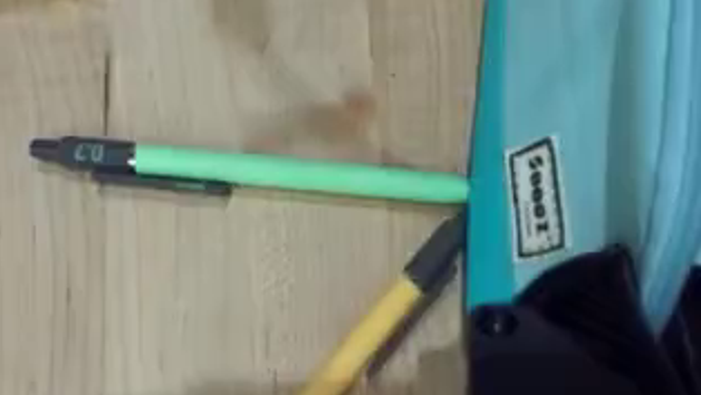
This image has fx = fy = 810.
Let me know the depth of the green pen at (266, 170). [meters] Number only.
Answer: 0.270
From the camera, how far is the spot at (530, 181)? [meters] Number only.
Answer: 0.228
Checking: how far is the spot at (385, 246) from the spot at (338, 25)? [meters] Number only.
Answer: 0.083
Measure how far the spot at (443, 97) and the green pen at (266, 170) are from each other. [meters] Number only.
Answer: 0.066
